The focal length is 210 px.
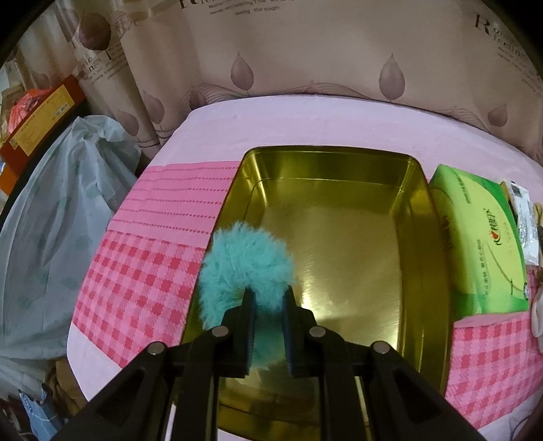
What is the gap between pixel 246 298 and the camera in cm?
10.0

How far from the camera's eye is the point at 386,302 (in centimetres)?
14.5

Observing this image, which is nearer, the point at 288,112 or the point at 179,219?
the point at 179,219

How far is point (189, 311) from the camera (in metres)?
0.121

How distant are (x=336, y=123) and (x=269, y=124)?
10.7cm

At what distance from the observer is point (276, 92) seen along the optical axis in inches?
14.57

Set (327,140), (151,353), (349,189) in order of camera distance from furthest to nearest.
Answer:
(327,140)
(349,189)
(151,353)

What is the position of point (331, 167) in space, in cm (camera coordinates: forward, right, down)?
(20.5, 6.2, -5.5)

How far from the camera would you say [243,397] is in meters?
0.119

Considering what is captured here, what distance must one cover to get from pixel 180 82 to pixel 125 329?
0.494 m

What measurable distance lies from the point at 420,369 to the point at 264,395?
0.415 feet

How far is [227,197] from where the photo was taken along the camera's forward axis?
0.170m

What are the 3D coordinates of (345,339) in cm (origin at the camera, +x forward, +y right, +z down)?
(13.6, 5.8, 9.1)

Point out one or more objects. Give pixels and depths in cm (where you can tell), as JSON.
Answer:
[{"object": "grey bag", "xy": [56, 245]}, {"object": "open gold metal tin", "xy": [418, 218], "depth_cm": 16.2}, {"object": "fluffy teal scrunchie", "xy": [245, 269], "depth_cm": 11.9}, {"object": "green tissue pack", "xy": [483, 238]}]

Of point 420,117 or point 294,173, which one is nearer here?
point 294,173

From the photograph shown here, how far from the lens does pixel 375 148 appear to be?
24.8cm

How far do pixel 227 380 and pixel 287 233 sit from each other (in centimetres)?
14.1

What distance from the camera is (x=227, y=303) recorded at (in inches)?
4.46
